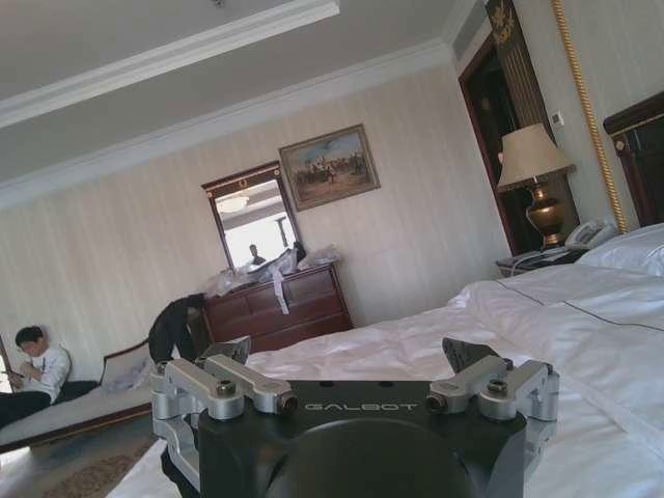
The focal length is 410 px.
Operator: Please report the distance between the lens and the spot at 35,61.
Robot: 2469 millimetres
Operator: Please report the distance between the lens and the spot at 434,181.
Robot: 3730 millimetres
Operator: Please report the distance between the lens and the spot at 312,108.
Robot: 3754 millimetres
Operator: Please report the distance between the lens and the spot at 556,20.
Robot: 2144 millimetres
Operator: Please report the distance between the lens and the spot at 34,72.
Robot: 2554 millimetres
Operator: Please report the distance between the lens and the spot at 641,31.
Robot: 1683 millimetres
